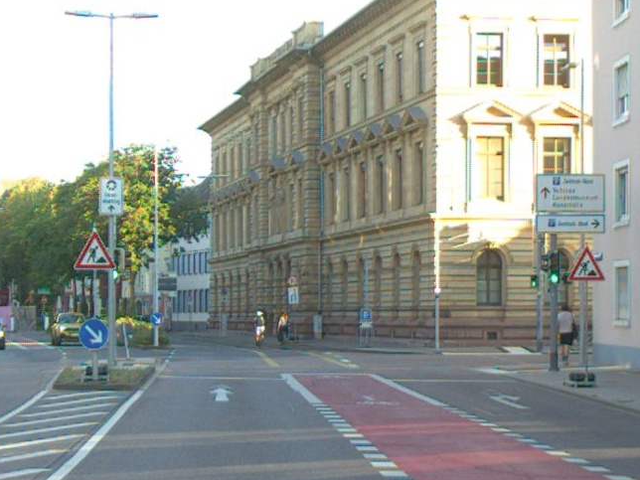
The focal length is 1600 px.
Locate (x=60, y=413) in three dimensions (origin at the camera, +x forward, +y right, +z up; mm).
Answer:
(23121, -3762, -2396)

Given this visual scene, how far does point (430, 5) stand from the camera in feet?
244

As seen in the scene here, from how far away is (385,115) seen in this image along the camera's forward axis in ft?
260

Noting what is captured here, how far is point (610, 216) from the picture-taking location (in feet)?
151

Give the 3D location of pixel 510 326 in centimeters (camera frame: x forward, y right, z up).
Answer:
(7281, 865, -375)

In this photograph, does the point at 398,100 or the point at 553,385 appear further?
the point at 398,100

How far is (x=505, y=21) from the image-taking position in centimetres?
7364

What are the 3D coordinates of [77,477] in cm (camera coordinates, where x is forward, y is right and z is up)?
(1430, -218, -203)

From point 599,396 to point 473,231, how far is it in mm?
42078

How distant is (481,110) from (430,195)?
172 inches

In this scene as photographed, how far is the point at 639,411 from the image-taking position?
26403 millimetres

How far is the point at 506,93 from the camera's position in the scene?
73477mm

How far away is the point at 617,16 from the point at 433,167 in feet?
93.2

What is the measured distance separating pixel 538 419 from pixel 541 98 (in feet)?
168

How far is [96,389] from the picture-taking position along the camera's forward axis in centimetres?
2930

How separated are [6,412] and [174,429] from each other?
4.20 metres

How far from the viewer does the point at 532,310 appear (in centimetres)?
7300

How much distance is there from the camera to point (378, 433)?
19806 mm

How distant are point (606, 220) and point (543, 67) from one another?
31.0 meters
